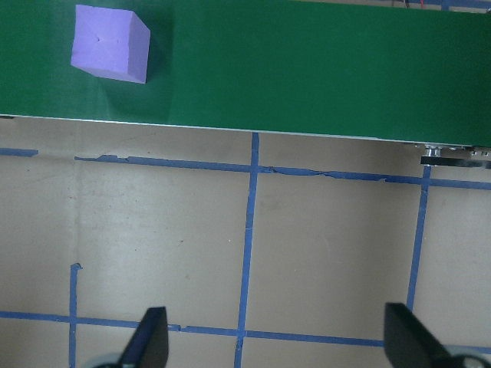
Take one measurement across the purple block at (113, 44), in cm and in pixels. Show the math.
True size ≈ 7.7 cm
Edge pixels: (74, 40), (148, 48)
Apparent size = √((148 − 74)² + (48 − 40)²) = 74 px
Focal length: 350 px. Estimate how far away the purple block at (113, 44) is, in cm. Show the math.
Depth = focal length × true size ÷ apparent size = 350 × 7.7 ÷ 74 = 36.4 cm
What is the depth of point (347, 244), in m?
0.51
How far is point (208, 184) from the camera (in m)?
0.50
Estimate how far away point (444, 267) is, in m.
0.51
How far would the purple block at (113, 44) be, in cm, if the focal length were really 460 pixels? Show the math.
Depth = focal length × true size ÷ apparent size = 460 × 7.7 ÷ 74 = 47.9 cm
